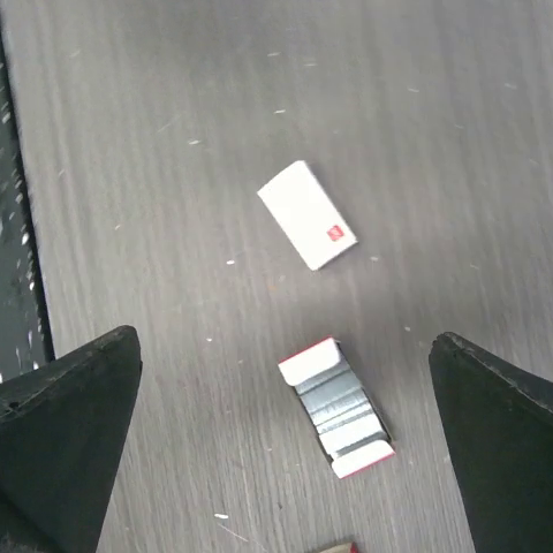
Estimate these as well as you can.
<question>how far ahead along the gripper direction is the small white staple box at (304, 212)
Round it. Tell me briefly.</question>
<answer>Still 0.13 meters.</answer>
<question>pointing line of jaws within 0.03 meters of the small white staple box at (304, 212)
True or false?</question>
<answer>false</answer>
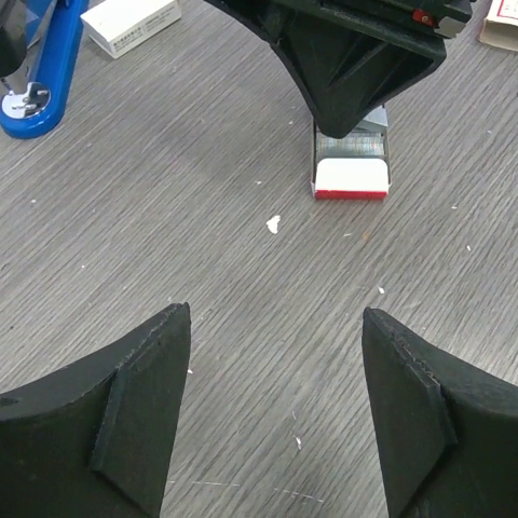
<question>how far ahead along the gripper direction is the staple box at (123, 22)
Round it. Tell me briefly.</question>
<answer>Still 0.22 meters.</answer>
